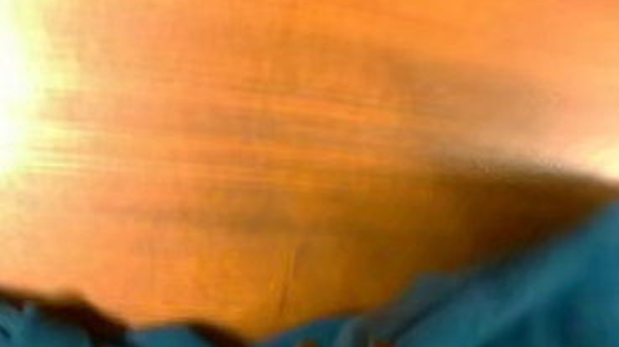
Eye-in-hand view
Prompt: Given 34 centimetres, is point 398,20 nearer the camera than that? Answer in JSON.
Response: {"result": true}

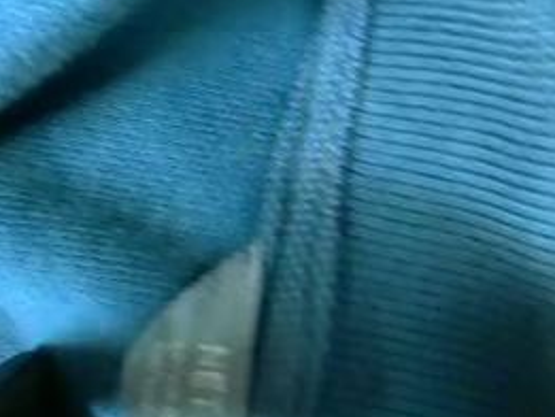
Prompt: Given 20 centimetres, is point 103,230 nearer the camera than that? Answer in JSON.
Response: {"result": true}

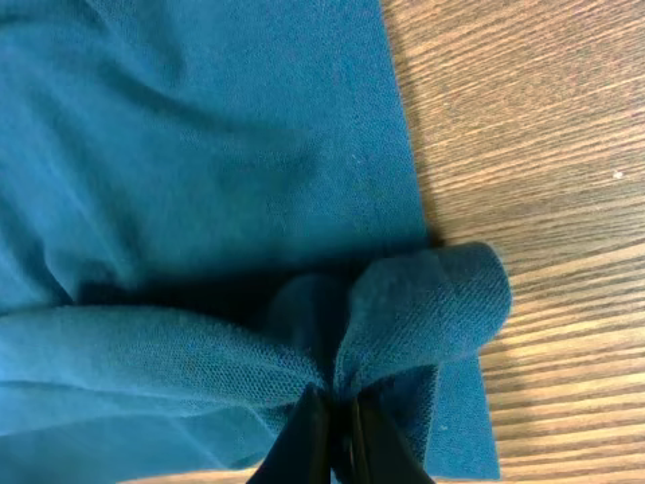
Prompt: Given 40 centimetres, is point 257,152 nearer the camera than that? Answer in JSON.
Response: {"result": true}

